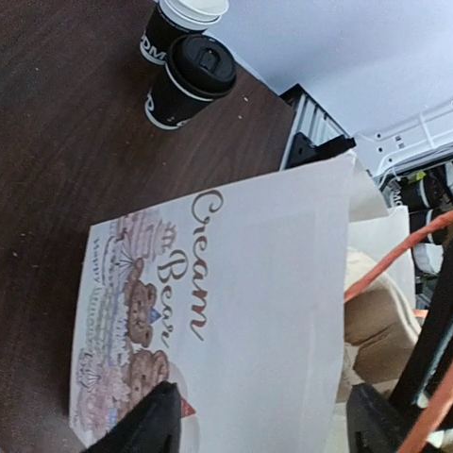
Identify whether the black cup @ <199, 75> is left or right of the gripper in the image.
The black cup @ <199, 75>? left.
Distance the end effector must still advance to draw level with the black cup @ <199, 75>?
Looks like 10.7 inches.
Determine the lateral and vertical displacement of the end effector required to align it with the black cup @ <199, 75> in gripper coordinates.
It's 2.6 inches to the left and 4.6 inches up.
